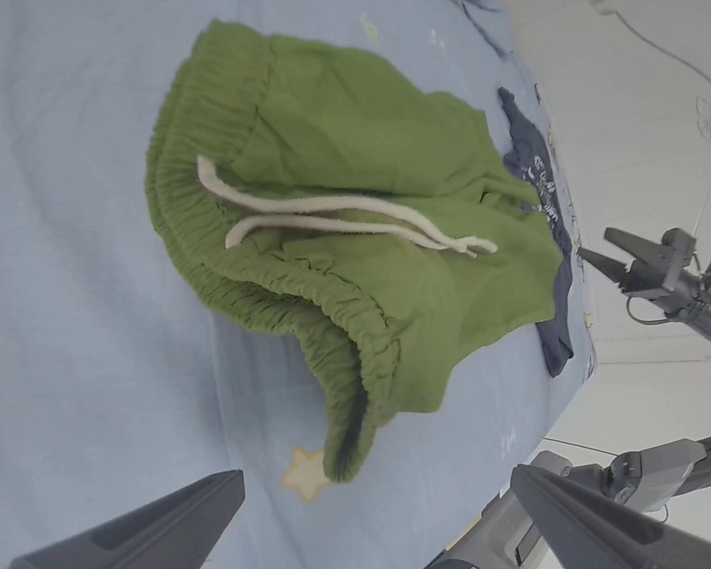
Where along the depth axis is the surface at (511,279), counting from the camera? 33.6 centimetres
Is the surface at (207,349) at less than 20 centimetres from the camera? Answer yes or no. Yes
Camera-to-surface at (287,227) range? 16.4 centimetres
